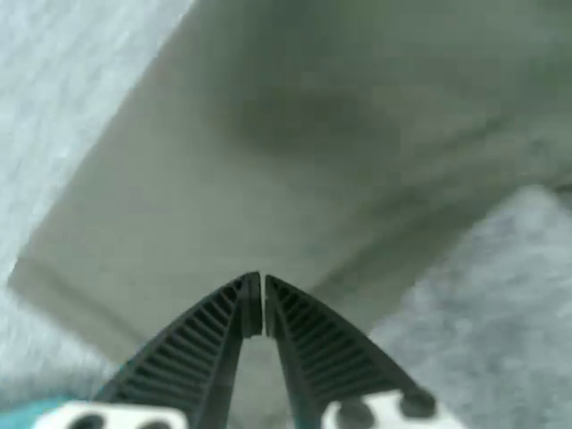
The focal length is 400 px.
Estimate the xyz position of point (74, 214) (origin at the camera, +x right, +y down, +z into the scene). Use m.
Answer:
(-0.108, 0.000, 0.208)

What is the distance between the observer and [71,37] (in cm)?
19.3

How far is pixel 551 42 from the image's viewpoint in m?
0.162

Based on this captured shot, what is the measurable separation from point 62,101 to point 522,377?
25.4 centimetres

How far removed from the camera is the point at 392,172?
0.589 ft

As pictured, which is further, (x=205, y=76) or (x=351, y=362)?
(x=205, y=76)

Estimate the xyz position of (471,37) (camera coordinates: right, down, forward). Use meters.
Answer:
(0.077, -0.073, 0.166)

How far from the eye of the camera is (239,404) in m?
0.209

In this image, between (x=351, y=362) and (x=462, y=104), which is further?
(x=462, y=104)

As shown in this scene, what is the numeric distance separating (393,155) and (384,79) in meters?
0.033

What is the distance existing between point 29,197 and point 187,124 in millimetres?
95

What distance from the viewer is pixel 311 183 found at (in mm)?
186

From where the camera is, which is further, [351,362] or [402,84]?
[402,84]

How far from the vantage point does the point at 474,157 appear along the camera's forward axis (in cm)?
17.3

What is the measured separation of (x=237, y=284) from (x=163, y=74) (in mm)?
116

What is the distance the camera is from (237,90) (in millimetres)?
184

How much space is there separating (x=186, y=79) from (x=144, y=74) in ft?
0.068

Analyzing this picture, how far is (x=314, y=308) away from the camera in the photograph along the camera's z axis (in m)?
0.112

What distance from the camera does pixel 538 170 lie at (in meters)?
0.170

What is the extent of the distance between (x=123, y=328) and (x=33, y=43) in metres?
0.149

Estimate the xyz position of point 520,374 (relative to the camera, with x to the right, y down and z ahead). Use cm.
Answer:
(10.8, 7.3, 18.5)
